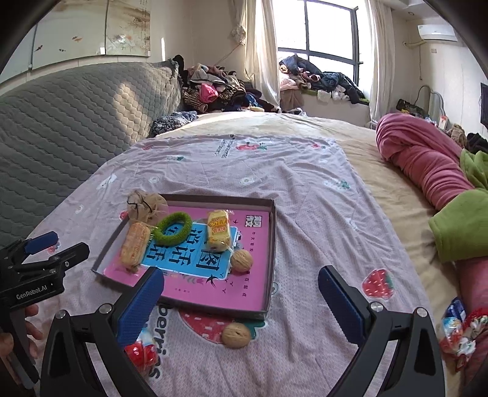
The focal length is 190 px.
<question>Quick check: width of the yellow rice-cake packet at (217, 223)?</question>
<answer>3.8 cm</answer>
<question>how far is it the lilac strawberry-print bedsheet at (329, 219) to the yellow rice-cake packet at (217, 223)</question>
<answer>22.2 cm</answer>
